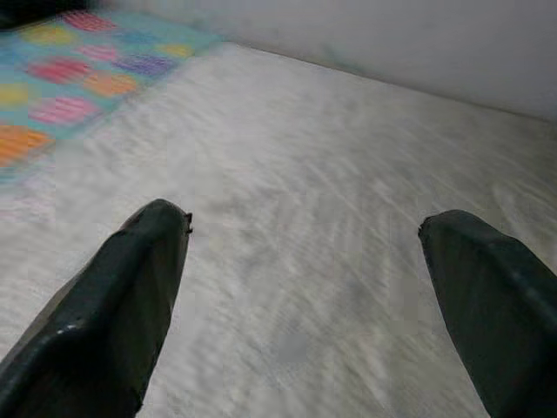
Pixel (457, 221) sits 0.09 meters from the camera.
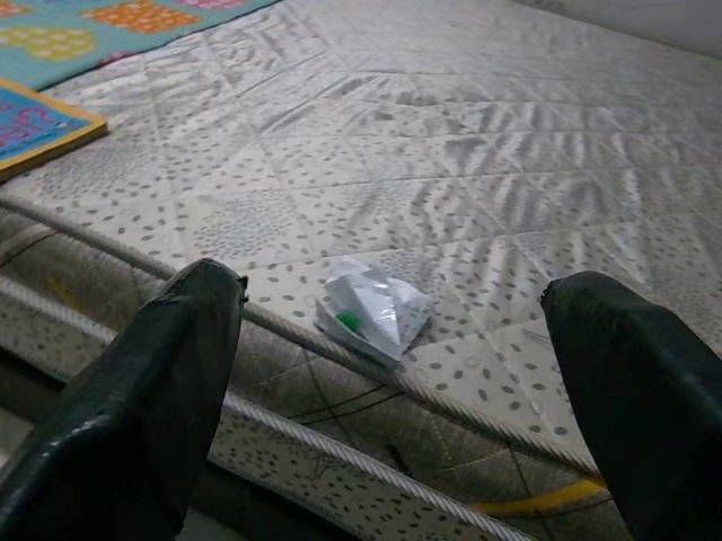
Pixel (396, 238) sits 0.41 meters from the camera.
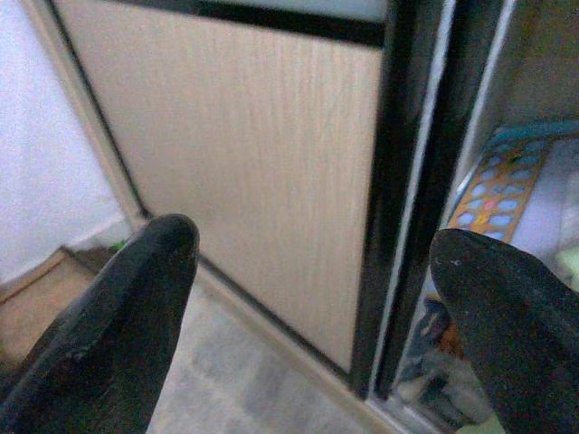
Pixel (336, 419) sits 0.76 meters from the camera.
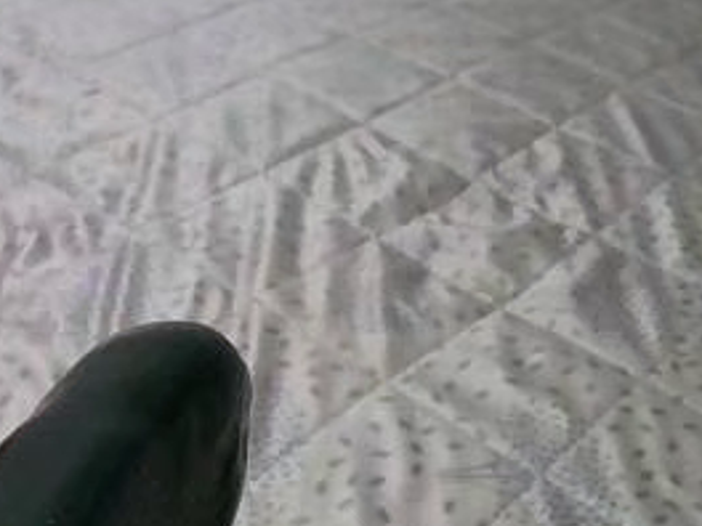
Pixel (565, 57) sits 0.86 meters from the camera.
